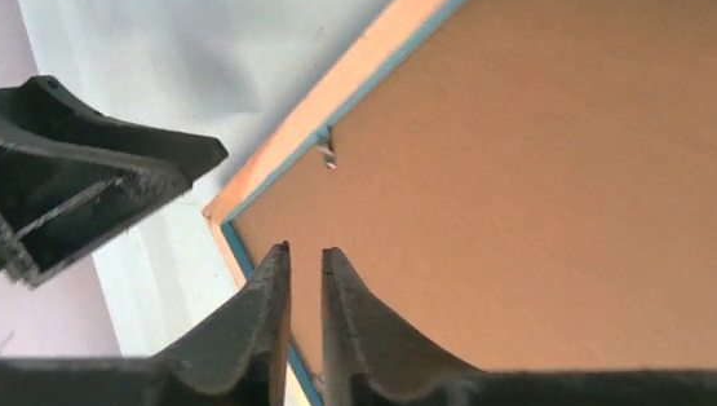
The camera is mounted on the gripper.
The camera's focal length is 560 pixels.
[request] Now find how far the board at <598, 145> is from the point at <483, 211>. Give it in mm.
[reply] 50 millimeters
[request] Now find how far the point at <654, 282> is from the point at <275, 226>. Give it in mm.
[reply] 196 millimeters
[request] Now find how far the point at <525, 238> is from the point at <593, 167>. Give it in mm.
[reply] 38 millimeters
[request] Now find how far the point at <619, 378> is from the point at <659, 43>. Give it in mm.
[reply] 148 millimeters
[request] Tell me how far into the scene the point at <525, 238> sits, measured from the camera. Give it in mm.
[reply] 206 millimeters
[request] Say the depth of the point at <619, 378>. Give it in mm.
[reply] 34 millimeters
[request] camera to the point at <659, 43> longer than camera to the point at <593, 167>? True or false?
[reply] false
